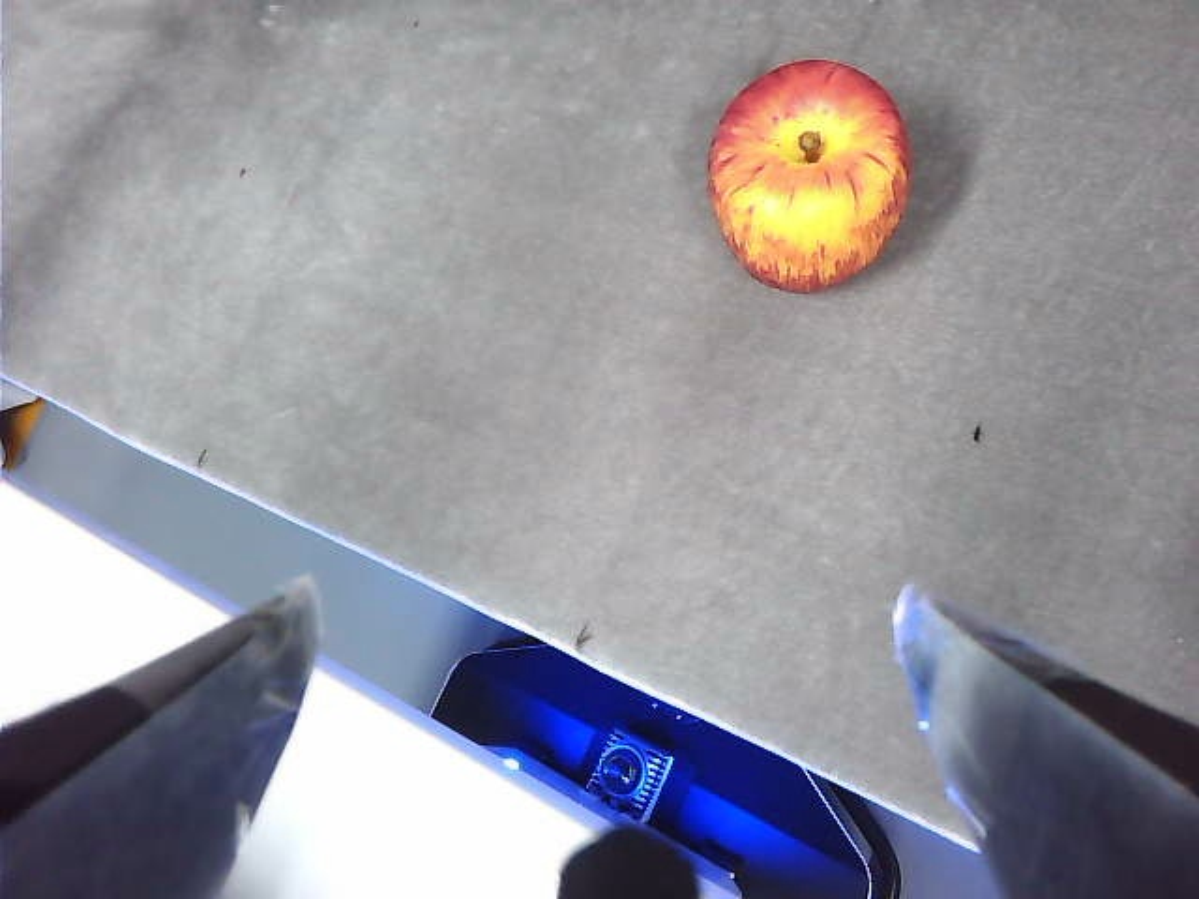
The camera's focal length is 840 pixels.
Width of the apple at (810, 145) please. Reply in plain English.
For the apple at (810, 145), the width is 0.06 metres.
